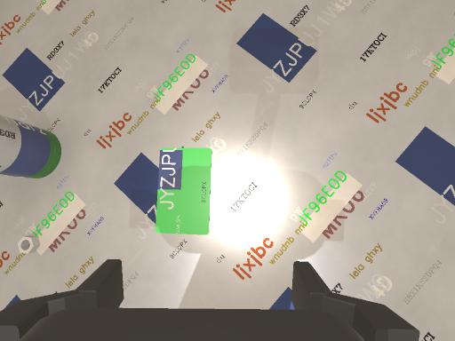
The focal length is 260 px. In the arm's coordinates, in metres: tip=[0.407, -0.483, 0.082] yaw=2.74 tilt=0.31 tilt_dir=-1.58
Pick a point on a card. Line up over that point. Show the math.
Card: pixel (184, 191)
Where the gripper would land: (227, 250)
Error right in the picture ≈ -0.044 m
Error up in the picture ≈ 0.056 m
Picture right, in the arm's axes = (cos(yaw), sin(yaw)) = (cos(2.74), sin(2.74)) = (-0.920, 0.391)
Picture up, in the arm's axes = (-sin(yaw), cos(yaw)) = (-0.391, -0.920)
Move = error right × picture right + error up × picture up = -0.044 × (-0.920, 0.391) + 0.056 × (-0.391, -0.920) = (0.019, -0.069) m
Target = tip + move = (0.407, -0.483) + (0.019, -0.069) = (0.426, -0.552) m
Length of the move = √(0.019² + (-0.069)²) = 0.072 m
Already lined up (within 0.02 m)? 0.072 ≥ 0.02, so no
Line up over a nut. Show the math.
Nut: pixel (25, 244)
Where the gripper would land: (227, 250)
Error right in the picture ≈ -0.211 m
Error up in the picture ≈ 0.001 m
Picture right, in the arm's axes = (cos(yaw), sin(yaw)) = (cos(2.74), sin(2.74)) = (-0.920, 0.391)
Picture up, in the arm's axes = (-sin(yaw), cos(yaw)) = (-0.391, -0.920)
Move = error right × picture right + error up × picture up = -0.211 × (-0.920, 0.391) + 0.001 × (-0.391, -0.920) = (0.194, -0.083) m
Target = tip + move = (0.407, -0.483) + (0.194, -0.083) = (0.601, -0.566) m
Length of the move = √(0.194² + (-0.083)²) = 0.211 m
Already lined up (within 0.02 m)? 0.211 ≥ 0.02, so no
